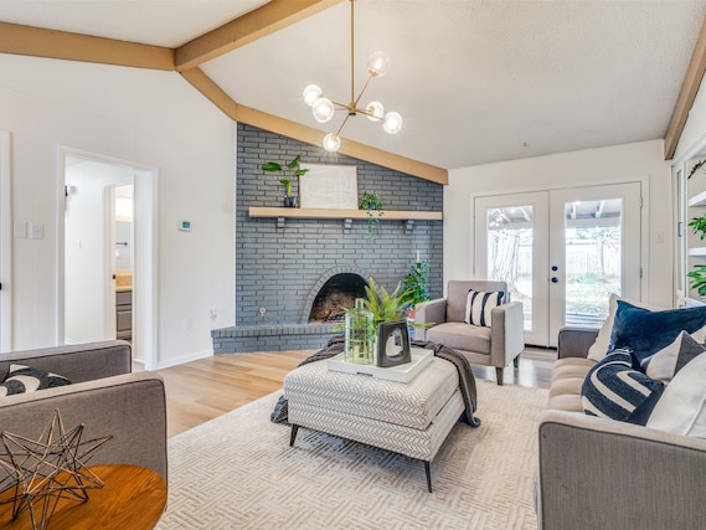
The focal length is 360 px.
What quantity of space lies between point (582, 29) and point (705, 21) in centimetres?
70

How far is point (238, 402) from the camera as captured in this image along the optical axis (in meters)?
2.67

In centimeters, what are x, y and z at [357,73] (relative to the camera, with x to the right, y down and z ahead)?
(4, -178, 338)

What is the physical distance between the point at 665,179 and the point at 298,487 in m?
4.45

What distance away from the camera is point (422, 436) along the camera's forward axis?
64.9 inches

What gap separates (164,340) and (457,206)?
391cm

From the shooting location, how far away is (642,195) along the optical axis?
3907mm

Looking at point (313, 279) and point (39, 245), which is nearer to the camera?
point (39, 245)

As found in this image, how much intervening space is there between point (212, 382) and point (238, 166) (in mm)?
2575

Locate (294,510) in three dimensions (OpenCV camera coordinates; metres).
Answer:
(-0.25, 1.05, 1.53)

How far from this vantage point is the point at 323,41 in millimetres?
3030

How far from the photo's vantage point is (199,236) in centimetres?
392

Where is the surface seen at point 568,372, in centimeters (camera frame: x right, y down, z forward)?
(117, 59, 203)

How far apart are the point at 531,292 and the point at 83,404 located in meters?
4.50

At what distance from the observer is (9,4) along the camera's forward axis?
219 centimetres

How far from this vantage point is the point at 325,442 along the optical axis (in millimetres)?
2110

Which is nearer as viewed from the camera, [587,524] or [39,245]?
[587,524]

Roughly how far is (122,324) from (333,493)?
13.3 ft

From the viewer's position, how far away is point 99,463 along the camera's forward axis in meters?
1.22

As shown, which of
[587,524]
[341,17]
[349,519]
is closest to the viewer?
[587,524]

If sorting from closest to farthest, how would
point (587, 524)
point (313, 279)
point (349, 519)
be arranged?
point (587, 524)
point (349, 519)
point (313, 279)

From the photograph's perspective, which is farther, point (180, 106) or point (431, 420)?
point (180, 106)

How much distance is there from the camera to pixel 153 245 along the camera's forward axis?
345 centimetres
